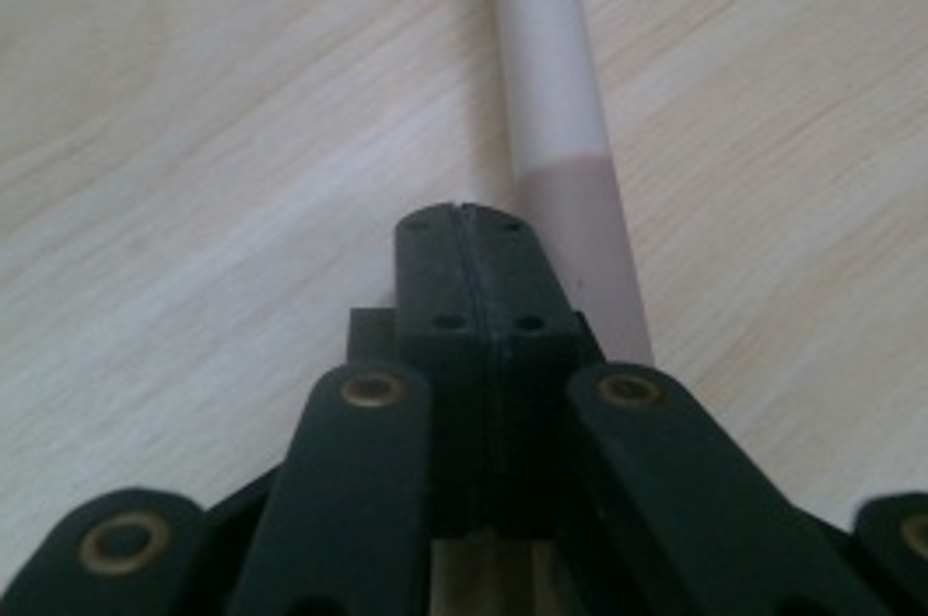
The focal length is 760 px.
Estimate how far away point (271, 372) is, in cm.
11.6
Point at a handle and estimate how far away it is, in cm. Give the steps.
Position in the image: (544, 64)
Edge pixels: (506, 91), (592, 74)
Apparent span = √((592 − 506)² + (91 − 74)²) = 88 px
Physical span ≈ 1.3 cm
Distance = focal length × physical span / apparent span = 760 × 1.3 / 88 = 11.2 cm
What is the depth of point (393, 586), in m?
0.050
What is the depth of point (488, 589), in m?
0.088
